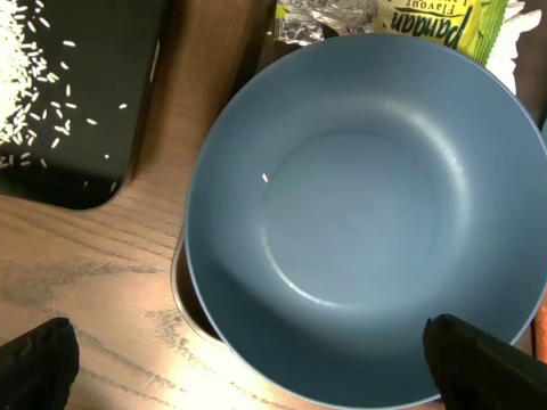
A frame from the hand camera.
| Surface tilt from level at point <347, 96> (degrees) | 35 |
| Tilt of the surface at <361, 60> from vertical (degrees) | 32 |
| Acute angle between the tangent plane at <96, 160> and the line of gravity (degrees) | 89 |
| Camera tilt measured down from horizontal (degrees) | 83 |
